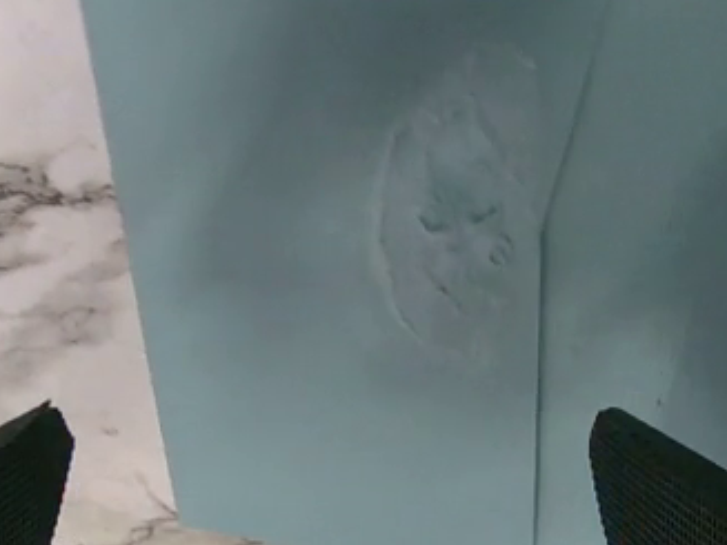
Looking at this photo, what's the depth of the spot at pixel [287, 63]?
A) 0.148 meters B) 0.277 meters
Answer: A) 0.148 meters
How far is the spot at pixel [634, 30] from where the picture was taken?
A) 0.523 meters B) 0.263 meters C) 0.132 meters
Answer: C) 0.132 meters
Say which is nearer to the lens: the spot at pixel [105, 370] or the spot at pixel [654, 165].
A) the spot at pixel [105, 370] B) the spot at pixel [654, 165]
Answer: B) the spot at pixel [654, 165]
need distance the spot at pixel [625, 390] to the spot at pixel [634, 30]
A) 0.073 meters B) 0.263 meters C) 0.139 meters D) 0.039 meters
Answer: A) 0.073 meters
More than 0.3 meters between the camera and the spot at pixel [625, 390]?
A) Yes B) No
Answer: B) No
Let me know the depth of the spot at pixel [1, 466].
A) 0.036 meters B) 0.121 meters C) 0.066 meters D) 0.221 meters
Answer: B) 0.121 meters
